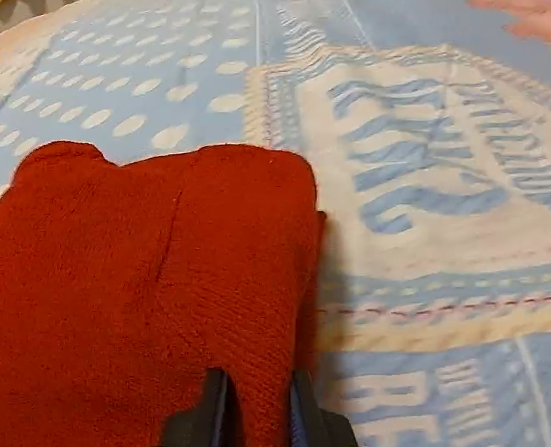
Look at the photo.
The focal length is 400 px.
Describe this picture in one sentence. A folded red cloth item lies on a light blue and cream patterned fabric, with the dark tips of a gripper at the bottom edge.
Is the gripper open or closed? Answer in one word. Open
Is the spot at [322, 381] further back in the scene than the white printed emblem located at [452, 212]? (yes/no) no
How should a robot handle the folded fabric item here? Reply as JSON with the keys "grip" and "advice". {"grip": "gentle pinch", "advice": "Grasp the folded layers together and lift slowly so the item does not unfold."}
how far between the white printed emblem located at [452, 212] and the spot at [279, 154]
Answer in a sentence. The white printed emblem located at [452, 212] and the spot at [279, 154] sit about 0.104m from each other.
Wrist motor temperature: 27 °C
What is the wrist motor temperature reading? 27 °C
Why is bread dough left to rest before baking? So the yeast can make it rise
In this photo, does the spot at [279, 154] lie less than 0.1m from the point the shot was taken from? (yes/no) no
